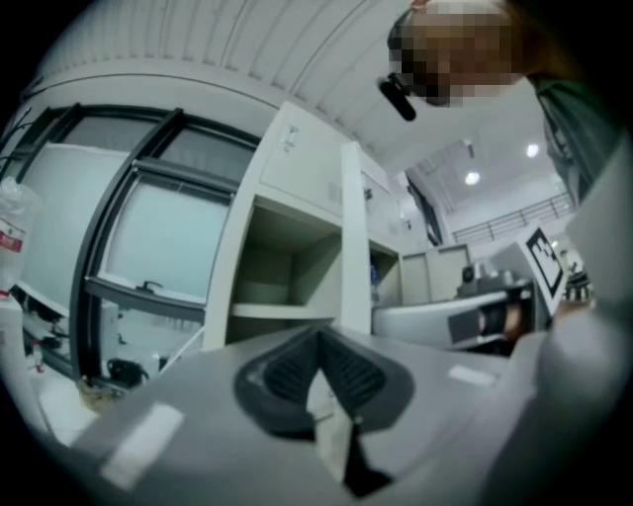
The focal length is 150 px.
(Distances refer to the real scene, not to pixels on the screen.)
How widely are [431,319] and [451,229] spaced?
694.9cm

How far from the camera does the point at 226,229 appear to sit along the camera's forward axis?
8.76 inches

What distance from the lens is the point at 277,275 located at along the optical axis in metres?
0.644

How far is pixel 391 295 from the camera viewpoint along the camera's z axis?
1.801ft

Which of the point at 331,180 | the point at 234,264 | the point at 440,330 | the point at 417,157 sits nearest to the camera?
the point at 440,330

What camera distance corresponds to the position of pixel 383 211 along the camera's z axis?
21.06 inches

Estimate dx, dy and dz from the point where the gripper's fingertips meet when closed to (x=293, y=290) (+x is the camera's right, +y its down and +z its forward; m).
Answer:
(-0.114, 0.102, 0.506)

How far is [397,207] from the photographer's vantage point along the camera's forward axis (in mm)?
640

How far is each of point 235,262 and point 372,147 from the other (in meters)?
1.984

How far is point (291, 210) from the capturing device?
1.039 feet

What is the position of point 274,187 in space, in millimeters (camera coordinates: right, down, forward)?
(-92, -141, 293)

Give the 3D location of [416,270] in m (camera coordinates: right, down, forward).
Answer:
(0.362, 0.062, 0.487)

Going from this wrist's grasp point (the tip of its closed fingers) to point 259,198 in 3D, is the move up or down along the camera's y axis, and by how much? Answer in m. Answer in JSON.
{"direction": "up", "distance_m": 0.164}

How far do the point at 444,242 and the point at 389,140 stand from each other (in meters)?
4.731

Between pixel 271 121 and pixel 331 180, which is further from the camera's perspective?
pixel 271 121

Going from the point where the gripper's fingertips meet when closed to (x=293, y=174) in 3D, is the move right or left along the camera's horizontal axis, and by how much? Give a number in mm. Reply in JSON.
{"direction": "left", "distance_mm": 68}

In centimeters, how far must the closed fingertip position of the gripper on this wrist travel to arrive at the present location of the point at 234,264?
18.1

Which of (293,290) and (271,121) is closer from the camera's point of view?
(293,290)

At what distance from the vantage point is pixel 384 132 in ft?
4.281

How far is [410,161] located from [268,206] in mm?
1795

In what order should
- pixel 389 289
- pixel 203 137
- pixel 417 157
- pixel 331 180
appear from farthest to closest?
pixel 417 157
pixel 203 137
pixel 389 289
pixel 331 180

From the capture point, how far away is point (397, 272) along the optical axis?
0.548 m

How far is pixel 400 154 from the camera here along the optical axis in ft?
4.307

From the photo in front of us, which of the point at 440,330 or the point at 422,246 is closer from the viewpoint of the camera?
the point at 440,330

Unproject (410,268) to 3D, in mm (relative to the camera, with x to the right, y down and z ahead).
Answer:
(349, 56, 506)

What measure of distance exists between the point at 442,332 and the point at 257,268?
62.7 cm

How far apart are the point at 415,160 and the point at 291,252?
1.701 m
